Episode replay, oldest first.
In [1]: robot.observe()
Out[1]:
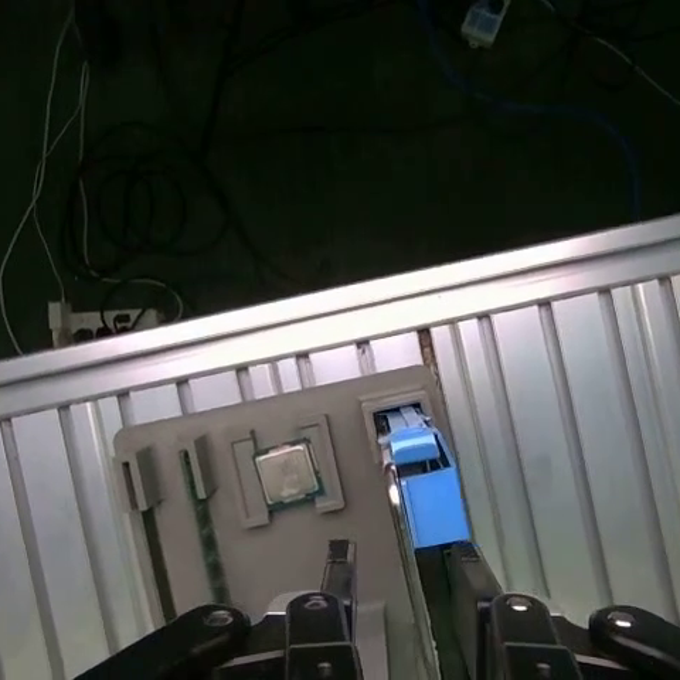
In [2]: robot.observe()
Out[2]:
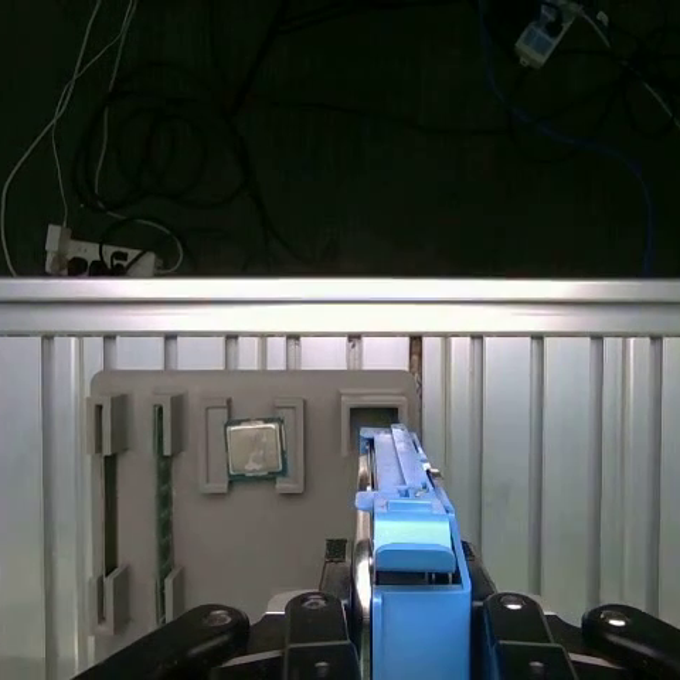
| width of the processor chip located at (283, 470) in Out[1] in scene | 34 mm |
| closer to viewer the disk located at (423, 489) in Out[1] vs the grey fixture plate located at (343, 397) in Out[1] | The disk |
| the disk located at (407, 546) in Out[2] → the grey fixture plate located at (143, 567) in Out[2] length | 295 mm |
